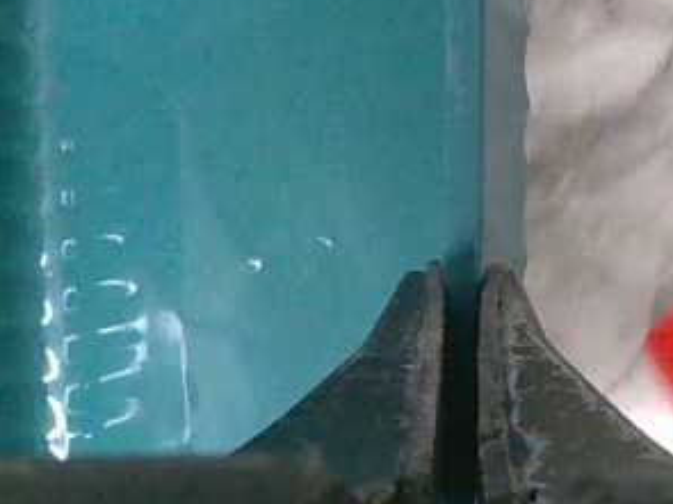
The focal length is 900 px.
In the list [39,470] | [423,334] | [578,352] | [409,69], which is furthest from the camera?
[578,352]

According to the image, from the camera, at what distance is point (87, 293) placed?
26.5 cm

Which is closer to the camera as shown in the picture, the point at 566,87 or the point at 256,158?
the point at 256,158

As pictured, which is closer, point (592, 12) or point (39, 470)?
point (39, 470)

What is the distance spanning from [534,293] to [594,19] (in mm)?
103

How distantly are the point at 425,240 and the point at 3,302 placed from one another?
0.122 m

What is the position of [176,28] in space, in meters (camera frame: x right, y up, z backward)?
(-0.041, 0.059, -0.241)

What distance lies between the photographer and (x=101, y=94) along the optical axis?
25.4 cm

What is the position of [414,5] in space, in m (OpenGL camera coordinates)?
(0.018, 0.058, -0.207)

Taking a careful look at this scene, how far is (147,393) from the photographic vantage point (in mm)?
261

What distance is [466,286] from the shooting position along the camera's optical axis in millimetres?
129

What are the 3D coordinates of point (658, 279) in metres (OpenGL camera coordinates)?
(0.109, -0.010, -0.294)

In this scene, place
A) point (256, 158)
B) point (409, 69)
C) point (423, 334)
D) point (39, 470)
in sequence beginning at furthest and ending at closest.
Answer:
point (256, 158) → point (409, 69) → point (423, 334) → point (39, 470)

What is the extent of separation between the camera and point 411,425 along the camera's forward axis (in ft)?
0.278

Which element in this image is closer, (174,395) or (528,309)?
(528,309)

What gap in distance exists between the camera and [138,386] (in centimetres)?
26.2

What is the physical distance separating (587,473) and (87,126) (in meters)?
0.241

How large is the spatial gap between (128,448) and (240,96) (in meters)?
0.104

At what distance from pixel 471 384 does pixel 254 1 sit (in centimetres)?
15.8

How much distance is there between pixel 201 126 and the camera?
0.791ft

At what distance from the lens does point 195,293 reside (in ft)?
0.819

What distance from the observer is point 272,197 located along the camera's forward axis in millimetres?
234

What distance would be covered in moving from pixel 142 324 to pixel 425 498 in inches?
7.91
